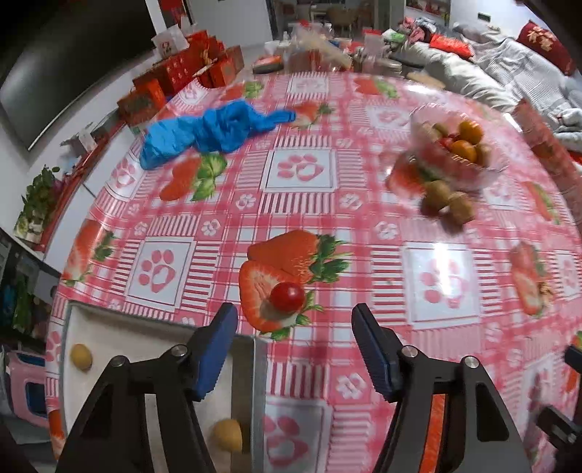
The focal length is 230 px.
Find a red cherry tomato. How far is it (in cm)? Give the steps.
Pixel: (287, 297)
Opposite edges: (271, 290), (303, 304)
Size in pixels = sqrt((303 - 271)^2 + (304 - 290)^2) = 35 px
True size ≈ 2.3 cm
Distance = focal length * true size / size in pixels = 230 * 2.3 / 35 = 15.1 cm
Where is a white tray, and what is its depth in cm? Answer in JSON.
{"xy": [138, 345], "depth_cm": 14.5}
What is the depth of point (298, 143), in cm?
24.5
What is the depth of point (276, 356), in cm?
14.2
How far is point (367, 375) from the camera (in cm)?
12.8
